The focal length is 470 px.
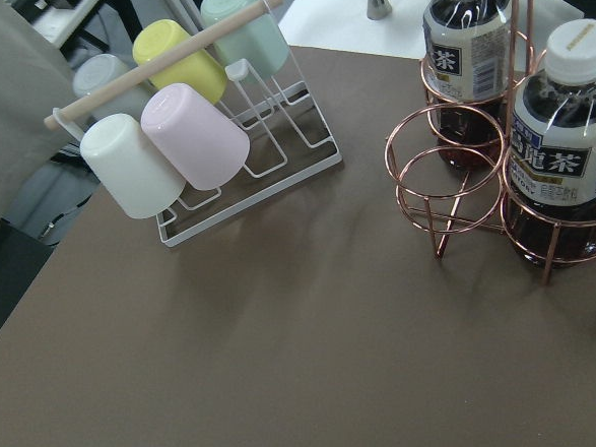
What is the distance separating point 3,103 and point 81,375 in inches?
30.85

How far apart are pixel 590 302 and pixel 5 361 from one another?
0.611 metres

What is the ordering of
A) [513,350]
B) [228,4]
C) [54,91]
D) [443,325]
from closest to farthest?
[513,350] → [443,325] → [228,4] → [54,91]

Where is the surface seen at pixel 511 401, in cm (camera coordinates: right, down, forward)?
(16.2, 13.6, 36.0)

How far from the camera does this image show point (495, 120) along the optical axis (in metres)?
0.383

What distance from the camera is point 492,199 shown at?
43.9 cm

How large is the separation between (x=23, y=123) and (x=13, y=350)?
0.703 meters

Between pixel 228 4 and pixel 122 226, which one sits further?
pixel 122 226

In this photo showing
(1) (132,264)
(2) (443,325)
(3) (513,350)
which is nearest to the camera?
(3) (513,350)

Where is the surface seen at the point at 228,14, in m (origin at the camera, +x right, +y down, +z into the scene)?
(-0.065, -0.196, 0.443)

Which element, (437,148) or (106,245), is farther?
(106,245)

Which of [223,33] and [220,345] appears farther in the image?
[220,345]

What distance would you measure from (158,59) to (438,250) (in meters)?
0.308

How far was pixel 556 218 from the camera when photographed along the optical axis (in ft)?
1.052

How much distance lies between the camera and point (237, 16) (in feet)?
1.360

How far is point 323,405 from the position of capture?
40.7 cm

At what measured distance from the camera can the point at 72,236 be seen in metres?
0.611

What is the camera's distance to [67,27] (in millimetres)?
1130

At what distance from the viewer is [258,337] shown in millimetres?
457

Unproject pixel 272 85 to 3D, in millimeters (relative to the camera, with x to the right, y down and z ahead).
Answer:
(-32, -175, 601)

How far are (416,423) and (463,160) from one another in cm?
23.6

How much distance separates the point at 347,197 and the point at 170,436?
0.949 feet

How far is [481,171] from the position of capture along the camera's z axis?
0.455 m
